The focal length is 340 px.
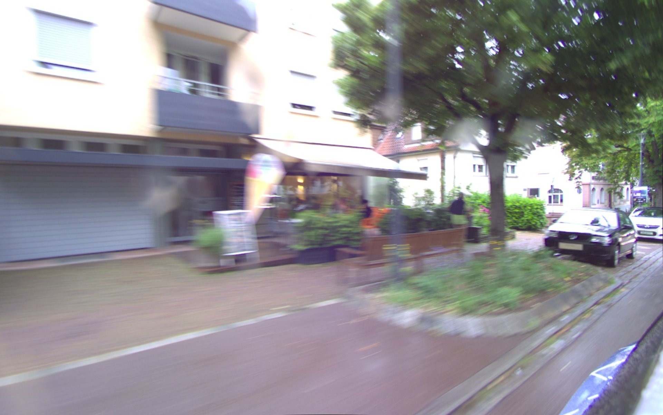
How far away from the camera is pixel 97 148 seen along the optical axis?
30.4 feet

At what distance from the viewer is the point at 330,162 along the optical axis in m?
8.97

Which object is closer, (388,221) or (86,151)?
(86,151)

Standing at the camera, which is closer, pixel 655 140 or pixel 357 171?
pixel 357 171

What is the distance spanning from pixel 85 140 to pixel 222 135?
3509mm

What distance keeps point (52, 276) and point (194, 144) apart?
5.56m

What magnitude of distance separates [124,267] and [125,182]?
3.16 meters

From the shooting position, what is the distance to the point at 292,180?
18810 millimetres

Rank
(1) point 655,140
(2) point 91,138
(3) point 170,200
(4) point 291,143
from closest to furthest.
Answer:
(2) point 91,138
(3) point 170,200
(4) point 291,143
(1) point 655,140

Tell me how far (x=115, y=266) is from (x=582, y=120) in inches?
404

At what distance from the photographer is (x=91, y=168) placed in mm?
8563

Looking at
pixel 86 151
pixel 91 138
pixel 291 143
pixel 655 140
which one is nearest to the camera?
pixel 86 151

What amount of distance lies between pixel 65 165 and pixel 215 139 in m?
3.73

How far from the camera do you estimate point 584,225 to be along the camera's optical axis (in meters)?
8.53

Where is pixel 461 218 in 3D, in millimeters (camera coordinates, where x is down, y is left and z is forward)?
(423, -3977, 10119)

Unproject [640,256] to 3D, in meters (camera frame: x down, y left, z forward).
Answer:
(1.50, -9.26, 10.12)

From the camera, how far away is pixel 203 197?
11.0m

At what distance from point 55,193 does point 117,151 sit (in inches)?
74.4

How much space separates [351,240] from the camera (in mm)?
8418

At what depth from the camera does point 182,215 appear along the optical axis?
1055cm

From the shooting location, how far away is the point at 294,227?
326 inches

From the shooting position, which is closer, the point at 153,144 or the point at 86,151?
the point at 86,151

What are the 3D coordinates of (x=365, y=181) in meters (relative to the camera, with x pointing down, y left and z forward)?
(-0.89, -1.58, 14.12)
